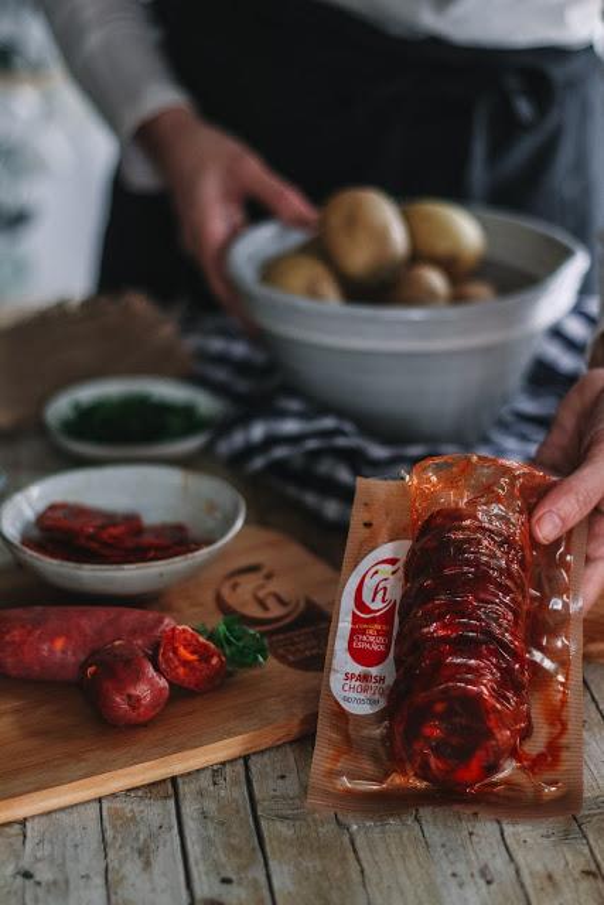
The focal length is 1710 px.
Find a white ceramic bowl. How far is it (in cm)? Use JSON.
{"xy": [417, 341], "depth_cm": 117.9}
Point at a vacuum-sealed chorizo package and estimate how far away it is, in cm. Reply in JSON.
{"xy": [453, 651], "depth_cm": 91.6}
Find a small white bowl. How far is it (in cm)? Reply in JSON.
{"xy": [126, 389], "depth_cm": 135.9}
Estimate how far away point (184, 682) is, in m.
0.997
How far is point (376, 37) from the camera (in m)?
1.307
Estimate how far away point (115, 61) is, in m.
1.417
